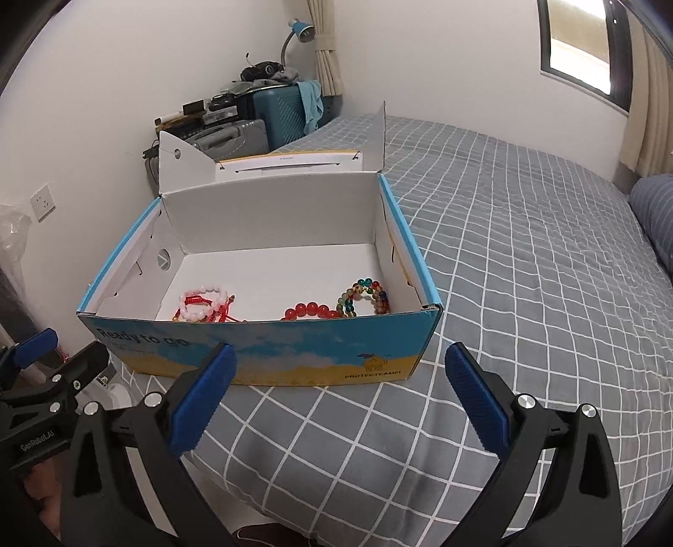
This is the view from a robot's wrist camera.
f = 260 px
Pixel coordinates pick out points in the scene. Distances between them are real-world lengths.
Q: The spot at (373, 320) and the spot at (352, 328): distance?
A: Approx. 1.6 centimetres
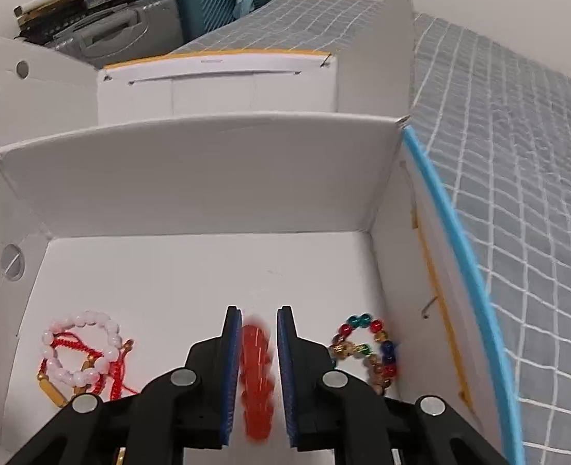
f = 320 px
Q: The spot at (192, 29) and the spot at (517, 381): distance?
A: Approx. 97.9 centimetres
